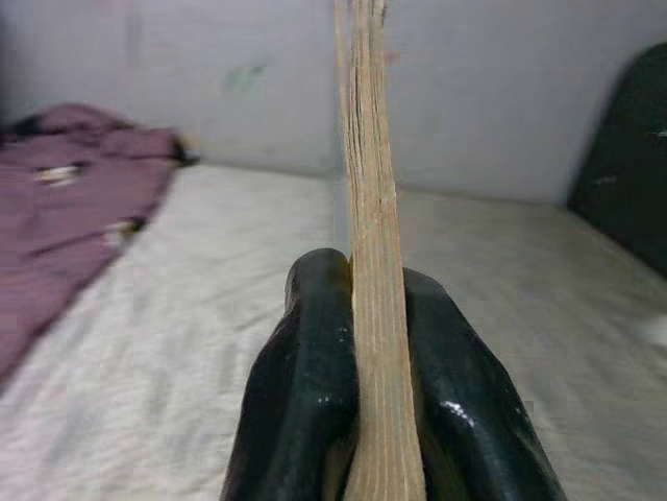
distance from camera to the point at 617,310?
Its depth is about 91.1 cm.
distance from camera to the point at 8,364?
Its depth is about 54.6 cm.
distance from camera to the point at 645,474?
Its depth is about 56.1 cm.
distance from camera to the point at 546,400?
Its depth is about 65.0 cm.
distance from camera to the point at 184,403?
Its depth is about 54.8 cm.
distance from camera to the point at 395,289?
Its depth is about 7.3 cm.
